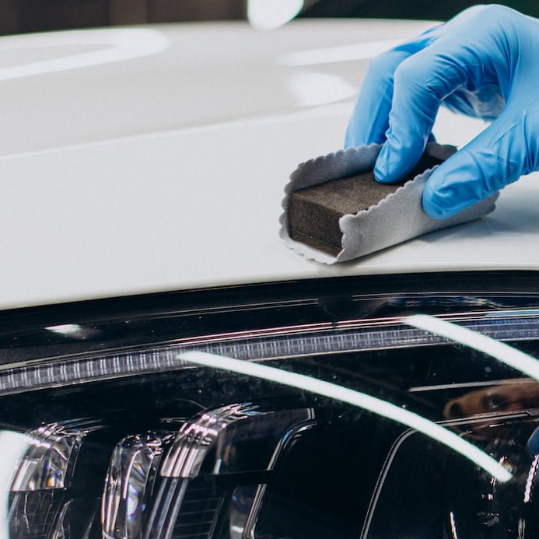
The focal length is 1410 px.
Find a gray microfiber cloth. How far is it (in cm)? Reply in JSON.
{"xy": [359, 205], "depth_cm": 59.5}
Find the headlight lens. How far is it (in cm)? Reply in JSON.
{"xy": [249, 499], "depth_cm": 57.3}
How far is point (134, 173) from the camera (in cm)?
62.7
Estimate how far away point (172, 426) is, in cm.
57.1
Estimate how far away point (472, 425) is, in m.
0.579
